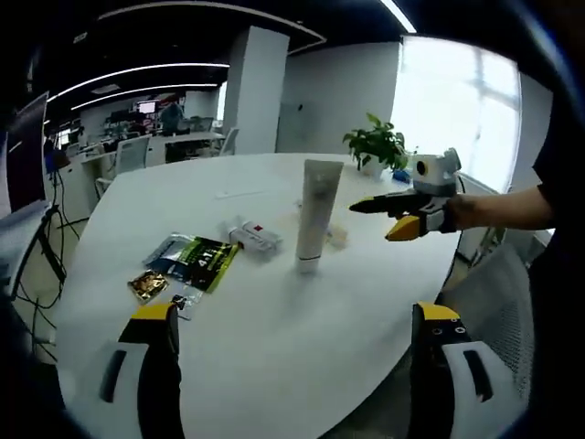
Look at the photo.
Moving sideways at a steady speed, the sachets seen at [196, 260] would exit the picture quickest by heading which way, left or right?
left
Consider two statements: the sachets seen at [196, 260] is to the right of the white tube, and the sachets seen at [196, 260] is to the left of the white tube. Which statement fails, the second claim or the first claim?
the first claim
